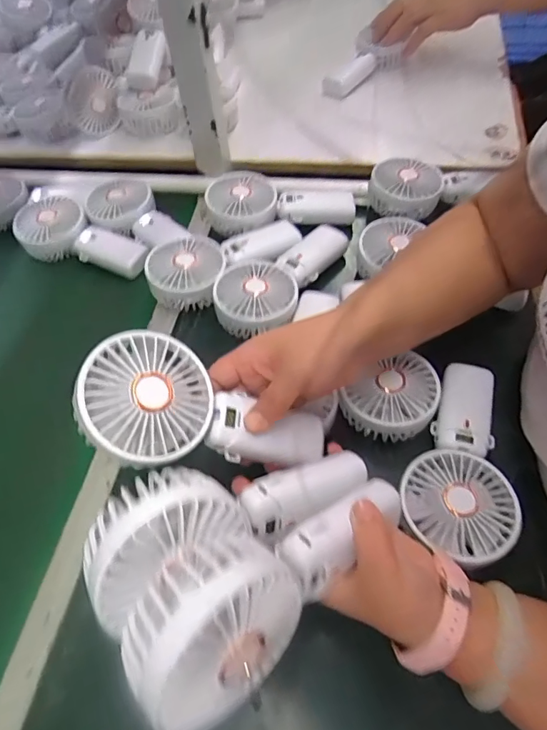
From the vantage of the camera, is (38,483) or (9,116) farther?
(9,116)

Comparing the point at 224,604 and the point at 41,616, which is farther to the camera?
the point at 41,616

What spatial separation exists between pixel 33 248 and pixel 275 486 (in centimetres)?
49.4

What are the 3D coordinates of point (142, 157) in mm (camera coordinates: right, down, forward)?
(-188, -298, 692)

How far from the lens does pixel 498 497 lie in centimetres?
37.3

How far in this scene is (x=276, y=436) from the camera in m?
0.35

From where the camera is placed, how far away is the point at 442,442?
1.355 ft

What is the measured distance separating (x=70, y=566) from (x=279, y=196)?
0.46m

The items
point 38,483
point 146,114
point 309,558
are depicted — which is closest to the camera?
point 309,558

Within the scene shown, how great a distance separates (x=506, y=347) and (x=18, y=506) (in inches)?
21.72

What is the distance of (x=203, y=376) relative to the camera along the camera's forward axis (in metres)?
0.34

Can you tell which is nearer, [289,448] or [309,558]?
[309,558]

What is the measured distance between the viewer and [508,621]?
1.010ft

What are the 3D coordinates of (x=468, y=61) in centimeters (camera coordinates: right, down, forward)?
(32.2, -50.2, 79.6)

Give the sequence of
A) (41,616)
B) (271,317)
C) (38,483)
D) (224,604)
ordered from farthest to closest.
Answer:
(38,483) → (271,317) → (41,616) → (224,604)

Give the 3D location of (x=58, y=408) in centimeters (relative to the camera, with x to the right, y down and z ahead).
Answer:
(-25.5, 5.1, 57.1)

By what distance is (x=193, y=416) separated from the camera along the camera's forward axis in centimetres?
32.7

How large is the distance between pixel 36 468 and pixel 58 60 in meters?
0.67

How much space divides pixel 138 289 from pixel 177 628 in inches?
18.07

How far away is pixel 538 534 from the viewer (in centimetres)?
44.1

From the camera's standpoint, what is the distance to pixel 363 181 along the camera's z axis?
0.61m

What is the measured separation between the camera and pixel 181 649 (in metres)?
0.20

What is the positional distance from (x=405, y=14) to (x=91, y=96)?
47.1 centimetres
